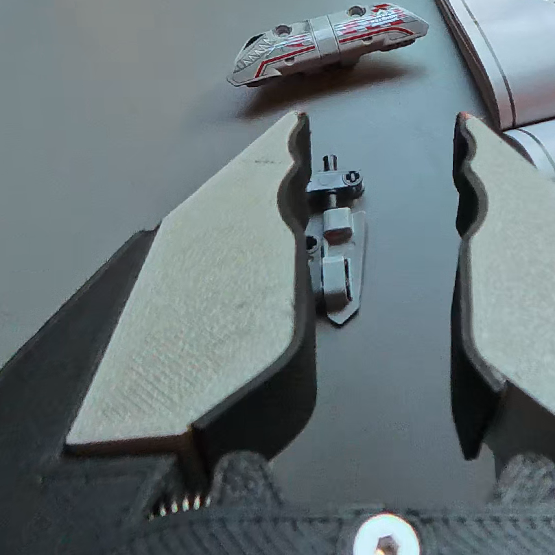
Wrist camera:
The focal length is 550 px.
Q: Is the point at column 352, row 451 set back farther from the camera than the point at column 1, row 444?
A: Yes
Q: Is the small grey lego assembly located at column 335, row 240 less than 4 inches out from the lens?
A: No
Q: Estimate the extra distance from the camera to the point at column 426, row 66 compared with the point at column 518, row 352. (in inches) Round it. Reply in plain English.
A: The depth offset of the point at column 426, row 66 relative to the point at column 518, row 352 is 6 inches.
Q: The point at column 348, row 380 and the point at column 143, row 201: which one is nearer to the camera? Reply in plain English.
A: Measured from the camera, the closer of the point at column 348, row 380 and the point at column 143, row 201 is the point at column 348, row 380.
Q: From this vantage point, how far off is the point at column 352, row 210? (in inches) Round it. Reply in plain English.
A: The camera depth at the point at column 352, row 210 is 8 inches.
